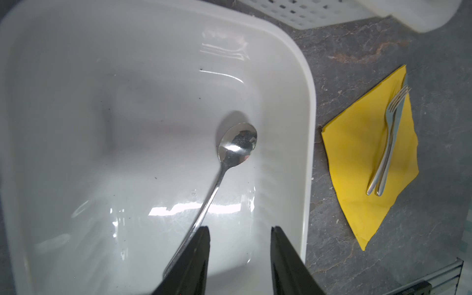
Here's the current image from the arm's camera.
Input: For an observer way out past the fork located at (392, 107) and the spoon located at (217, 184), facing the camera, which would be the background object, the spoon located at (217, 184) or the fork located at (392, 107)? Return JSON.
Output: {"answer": "the spoon"}
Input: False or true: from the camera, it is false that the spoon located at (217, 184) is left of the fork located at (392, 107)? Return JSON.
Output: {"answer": "false"}
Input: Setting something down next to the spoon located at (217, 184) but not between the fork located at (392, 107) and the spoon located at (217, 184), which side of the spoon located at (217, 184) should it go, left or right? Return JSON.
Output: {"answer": "left"}
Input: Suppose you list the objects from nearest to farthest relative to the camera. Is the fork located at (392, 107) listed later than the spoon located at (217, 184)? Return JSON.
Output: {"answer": "yes"}
